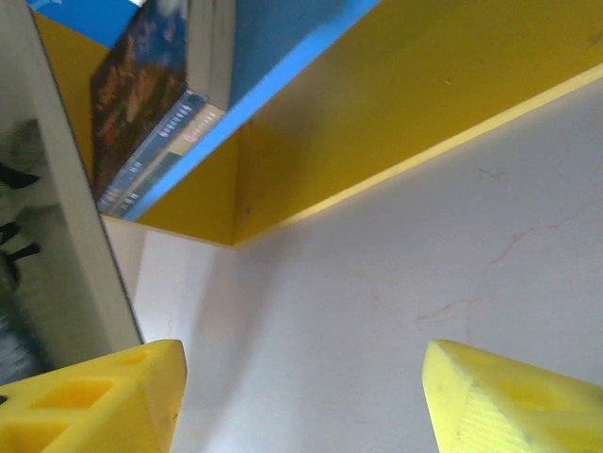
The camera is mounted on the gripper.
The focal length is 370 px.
1. If I'm looking through this camera, how far away is point (597, 341)? Tell me briefly.
17.5 cm.
2. What's the distance from my viewpoint to point (220, 170)? Tell me briefly.
Estimated at 46.8 cm.
3. Let me know the depth of point (216, 41). Tell me briefly.
Approximately 23.4 cm.
4. Tell me whether point (541, 16) is closer to the camera than point (292, 145).
yes
5. How far is it from point (292, 145) over to point (541, 16)? Tell me briefly.
approx 23.7 cm
6. Q: distance between point (220, 170) and point (57, 26)? Tell me briefly.
The distance is about 22.2 cm.
